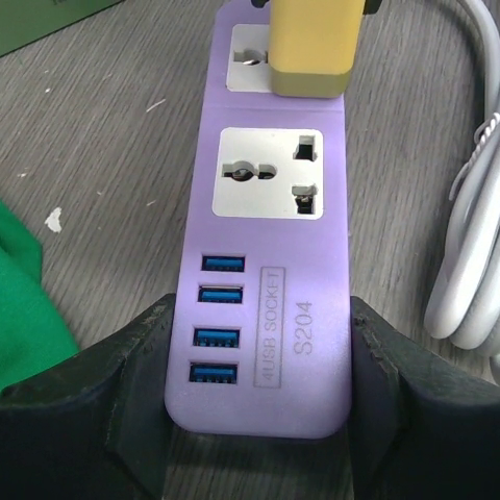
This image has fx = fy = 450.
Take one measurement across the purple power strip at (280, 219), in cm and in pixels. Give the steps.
True size ≈ 4.7 cm
Edges: (189, 214), (347, 223)
Apparent size = sqrt((347 - 189)^2 + (223 - 214)^2) = 158 px
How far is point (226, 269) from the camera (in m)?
0.129
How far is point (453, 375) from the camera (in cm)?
8.2
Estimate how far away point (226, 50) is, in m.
0.162
